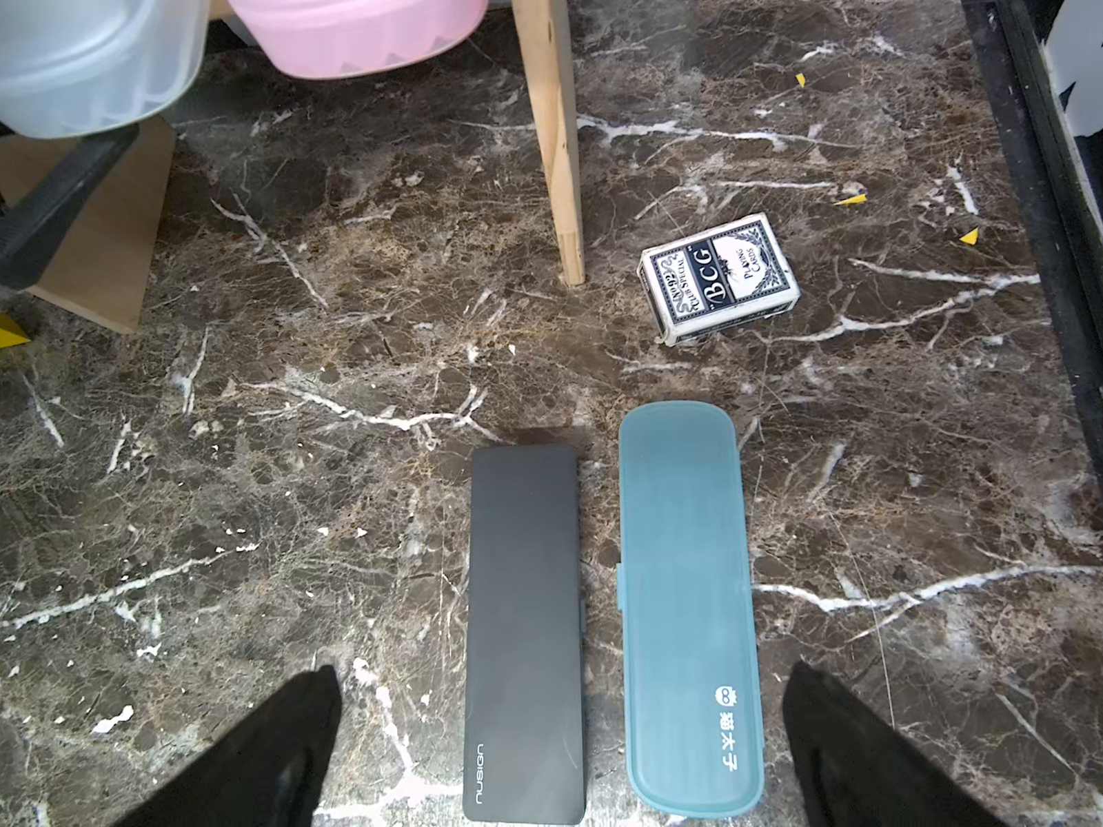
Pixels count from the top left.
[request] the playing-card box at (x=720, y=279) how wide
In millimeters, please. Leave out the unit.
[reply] 95
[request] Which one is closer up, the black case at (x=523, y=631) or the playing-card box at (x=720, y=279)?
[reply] black case
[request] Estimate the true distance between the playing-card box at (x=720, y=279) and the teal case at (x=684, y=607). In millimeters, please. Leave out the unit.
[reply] 202
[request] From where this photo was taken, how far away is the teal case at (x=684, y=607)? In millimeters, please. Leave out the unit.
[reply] 274
